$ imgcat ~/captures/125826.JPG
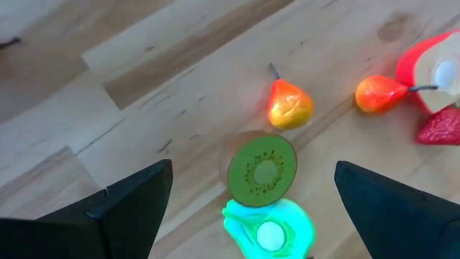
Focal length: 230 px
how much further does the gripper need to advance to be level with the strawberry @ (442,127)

8.0 cm

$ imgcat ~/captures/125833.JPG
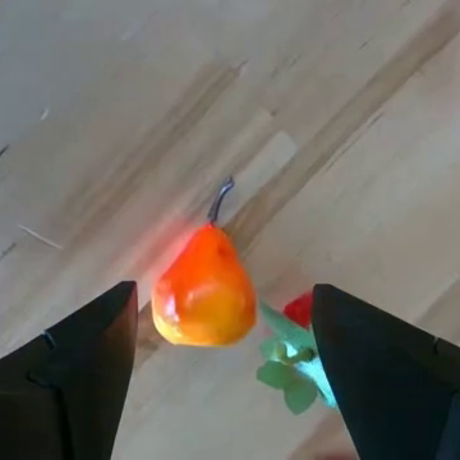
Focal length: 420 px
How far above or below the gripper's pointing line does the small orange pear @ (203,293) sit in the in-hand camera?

up 0.3 cm

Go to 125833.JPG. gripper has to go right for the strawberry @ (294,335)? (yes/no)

yes

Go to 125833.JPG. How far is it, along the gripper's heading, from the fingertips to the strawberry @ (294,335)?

2.3 cm

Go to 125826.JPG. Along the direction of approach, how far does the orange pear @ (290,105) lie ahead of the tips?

5.6 cm

